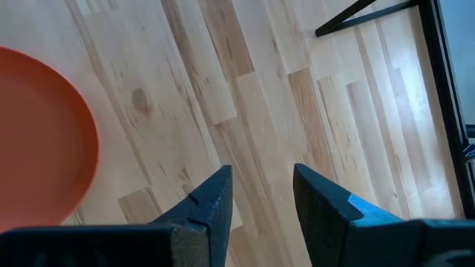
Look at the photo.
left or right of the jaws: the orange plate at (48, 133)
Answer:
left
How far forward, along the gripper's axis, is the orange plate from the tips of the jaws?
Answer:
0.148 m
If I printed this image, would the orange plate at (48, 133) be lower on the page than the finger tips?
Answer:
no
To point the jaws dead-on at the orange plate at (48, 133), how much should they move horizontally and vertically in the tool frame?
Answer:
0.223 m to the left, 0.035 m down
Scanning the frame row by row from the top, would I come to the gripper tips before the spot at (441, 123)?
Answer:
no
